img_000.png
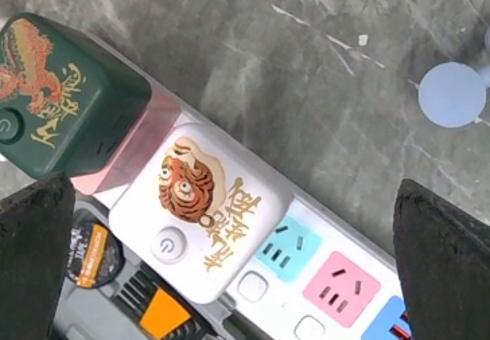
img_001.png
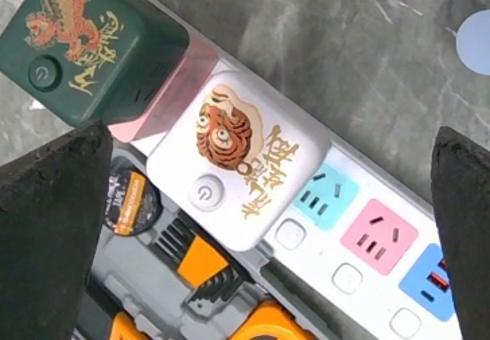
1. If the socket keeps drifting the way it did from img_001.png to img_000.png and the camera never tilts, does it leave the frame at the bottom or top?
Bottom.
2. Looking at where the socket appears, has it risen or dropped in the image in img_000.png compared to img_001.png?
Dropped.
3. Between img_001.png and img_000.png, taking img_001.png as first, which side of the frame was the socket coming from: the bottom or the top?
The top.
